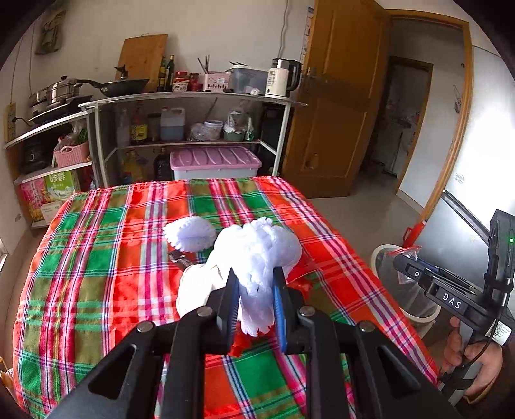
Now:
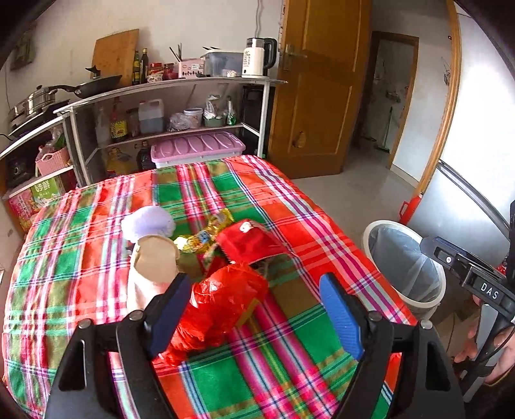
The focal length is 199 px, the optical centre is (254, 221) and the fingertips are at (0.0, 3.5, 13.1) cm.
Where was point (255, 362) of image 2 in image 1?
[288, 355]
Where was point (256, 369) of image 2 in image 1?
[289, 361]
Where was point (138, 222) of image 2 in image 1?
[183, 230]
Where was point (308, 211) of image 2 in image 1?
[328, 233]
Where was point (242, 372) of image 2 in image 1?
[278, 363]
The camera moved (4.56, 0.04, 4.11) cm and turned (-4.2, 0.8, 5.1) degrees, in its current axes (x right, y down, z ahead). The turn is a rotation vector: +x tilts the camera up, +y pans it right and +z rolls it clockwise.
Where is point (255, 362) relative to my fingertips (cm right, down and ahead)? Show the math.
Match in image 1: (288, 355)
Lens distortion: too large to triangulate
Depth ≈ 14.7 cm
Right of the camera ≈ 0.1 cm
Down from the camera ≈ 12.7 cm
Offset = (right, down, depth) − fingertips = (0.1, 12.7, 14.7) − (0.0, 3.5, 13.1) = (0.1, 9.2, 1.6) cm
If I closed now, would that point be between the fingertips? no
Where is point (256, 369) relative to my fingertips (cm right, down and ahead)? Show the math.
Match in image 1: (289, 361)
Lens distortion: too large to triangulate
Depth ≈ 14.1 cm
Right of the camera ≈ 0.2 cm
Down from the camera ≈ 13.2 cm
Offset = (right, down, depth) − fingertips = (0.2, 13.2, 14.1) − (0.0, 3.5, 13.1) = (0.2, 9.7, 1.0) cm
If I closed now, would that point be between the fingertips? no
